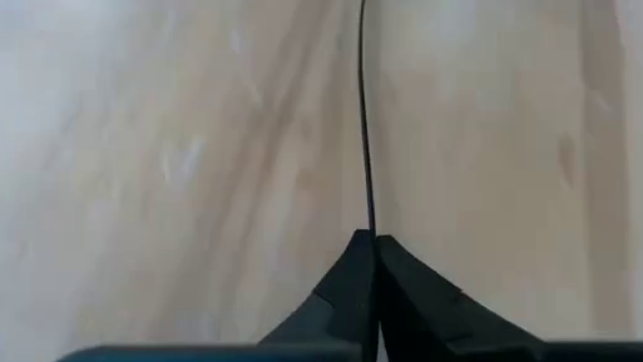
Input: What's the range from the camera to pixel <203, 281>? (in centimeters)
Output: 10.4 cm
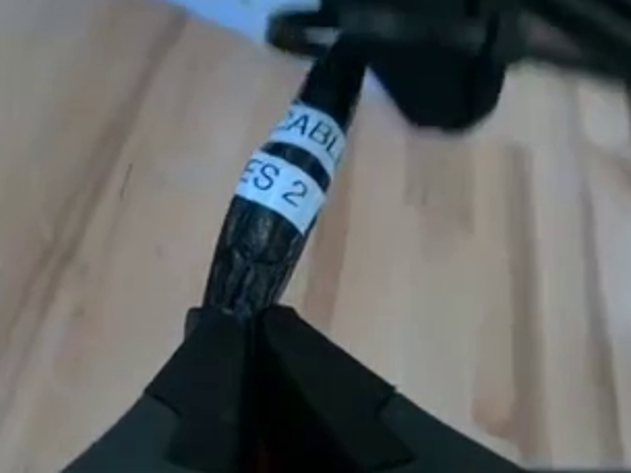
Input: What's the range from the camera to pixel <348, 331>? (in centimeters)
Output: 29.1 cm
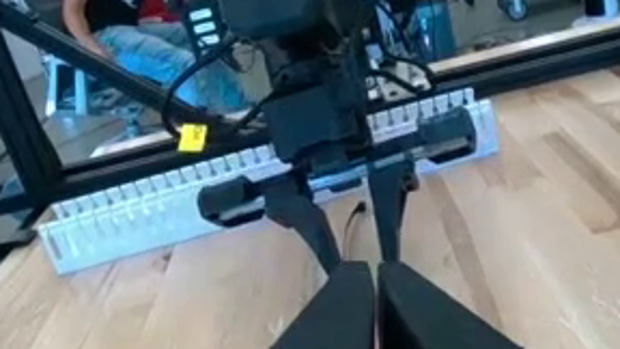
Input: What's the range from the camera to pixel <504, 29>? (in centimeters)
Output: 318.3 cm
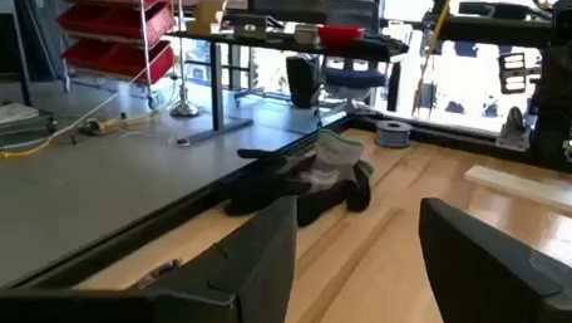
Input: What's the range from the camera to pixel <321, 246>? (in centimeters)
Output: 42.3 cm
